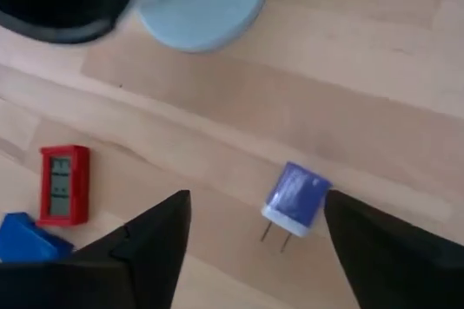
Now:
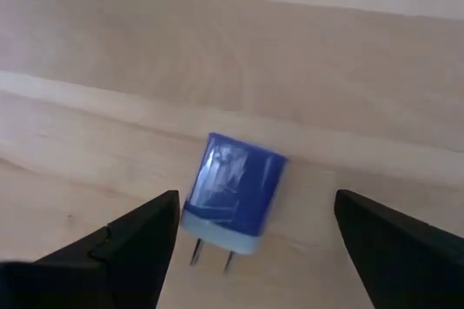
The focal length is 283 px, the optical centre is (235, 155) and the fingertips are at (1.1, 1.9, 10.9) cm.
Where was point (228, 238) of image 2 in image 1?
[290, 224]
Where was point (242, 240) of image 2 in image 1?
[299, 227]
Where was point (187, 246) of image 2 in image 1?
[261, 226]
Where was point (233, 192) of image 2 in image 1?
[297, 197]
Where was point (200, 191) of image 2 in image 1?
[277, 194]
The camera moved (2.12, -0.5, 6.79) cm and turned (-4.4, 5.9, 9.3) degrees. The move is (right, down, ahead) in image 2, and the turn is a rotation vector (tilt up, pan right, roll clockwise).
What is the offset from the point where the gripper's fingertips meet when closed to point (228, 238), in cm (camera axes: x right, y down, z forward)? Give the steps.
Match in image 1: (290, 224)
Lens distortion: small
With the camera's turn undone = (290, 224) rotated by (4.4, -5.9, -9.3) degrees = (268, 193)
Parallax in y = 193 - 238 = -45 px
Pixels from centre = 193 - 155 = 38 px
Depth = (focal length * move down - pixels from centre * move ahead) / parallax = (283 * (-0.5) - 38 * 6.79) / (-45) = (-141.5 - 258.02) / (-45) = -399.52 / (-45) = 8.9 cm
Right of the camera = (x - centre x) * depth / focal length = (228 - 235) * 8.9 / 283 = -0.2 cm
Down from the camera = (y - centre y) * depth / focal length = (238 - 155) * 8.9 / 283 = 2.6 cm
Offset = (right, down, depth) - fingertips = (-0.2, 2.6, 8.9) - (1.1, 1.9, 10.9) = (-1.3, 0.7, -2.0) cm
Would closing now pinch that exact spot? yes
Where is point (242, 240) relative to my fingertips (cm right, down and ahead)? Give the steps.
Match in image 1: (299, 227)
Lens distortion: small
With the camera's turn undone = (299, 227) rotated by (4.4, -5.9, -9.3) degrees = (277, 195)
Parallax in y = 195 - 240 = -45 px
Pixels from centre = 195 - 155 = 40 px
Depth = (focal length * move down - pixels from centre * move ahead) / parallax = (283 * (-0.5) - 40 * 6.79) / (-45) = (-141.5 - 271.6) / (-45) = -413.1 / (-45) = 9.2 cm
Right of the camera = (x - centre x) * depth / focal length = (242 - 235) * 9.2 / 283 = 0.2 cm
Down from the camera = (y - centre y) * depth / focal length = (240 - 155) * 9.2 / 283 = 2.8 cm
Offset = (right, down, depth) - fingertips = (0.2, 2.8, 9.2) - (1.1, 1.9, 10.9) = (-0.9, 0.9, -1.7) cm
Would closing now pinch that exact spot? yes
